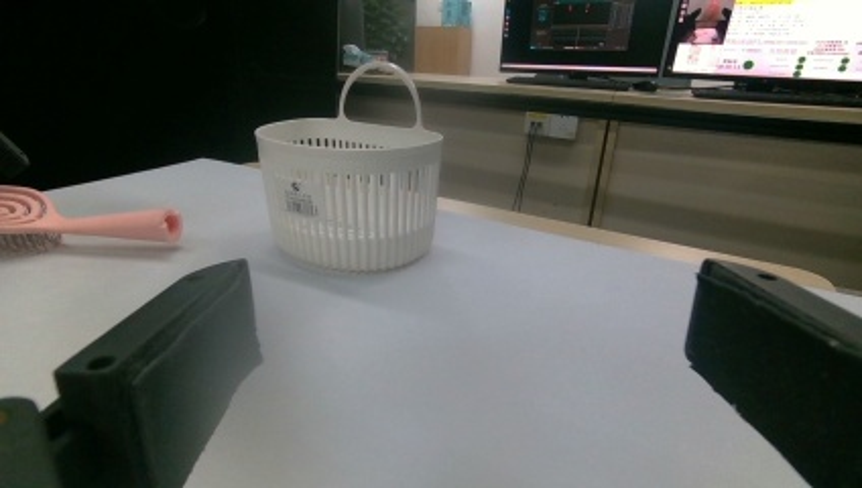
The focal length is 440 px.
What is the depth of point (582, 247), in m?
0.414
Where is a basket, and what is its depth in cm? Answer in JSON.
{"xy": [350, 171], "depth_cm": 31.5}
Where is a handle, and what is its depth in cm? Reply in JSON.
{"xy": [153, 224], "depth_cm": 36.1}
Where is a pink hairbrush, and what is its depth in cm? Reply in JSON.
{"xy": [33, 226], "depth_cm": 35.6}
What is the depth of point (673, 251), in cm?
47.5
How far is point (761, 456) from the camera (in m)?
0.200
